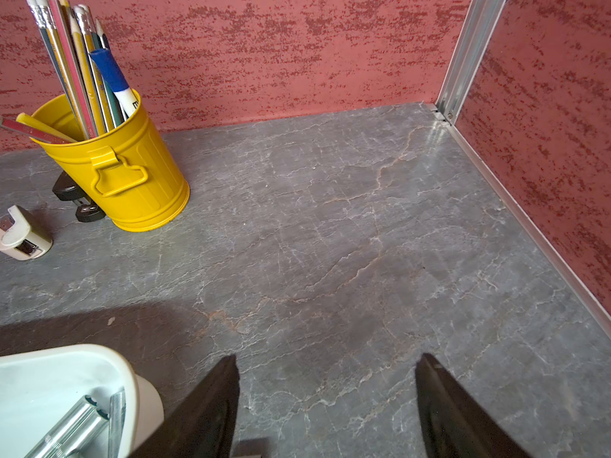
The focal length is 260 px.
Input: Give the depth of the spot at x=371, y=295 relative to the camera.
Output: Seen from the camera, the spot at x=371, y=295 lies at a depth of 25.4 cm.
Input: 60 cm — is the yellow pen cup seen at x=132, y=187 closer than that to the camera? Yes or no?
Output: Yes.
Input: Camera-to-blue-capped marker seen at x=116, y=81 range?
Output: The blue-capped marker seen at x=116, y=81 lies at roughly 25.3 cm from the camera.
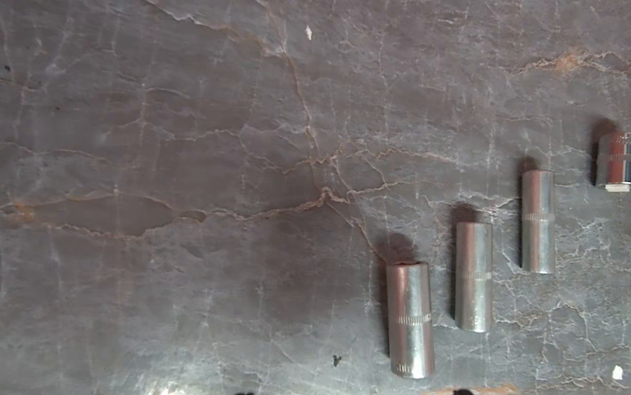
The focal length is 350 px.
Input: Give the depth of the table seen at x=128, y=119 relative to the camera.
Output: Seen from the camera, the table seen at x=128, y=119 lies at a depth of 16.1 cm.
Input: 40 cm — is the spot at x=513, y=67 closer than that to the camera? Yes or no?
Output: Yes.
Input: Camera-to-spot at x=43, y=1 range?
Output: The spot at x=43, y=1 lies at roughly 16.3 cm from the camera.
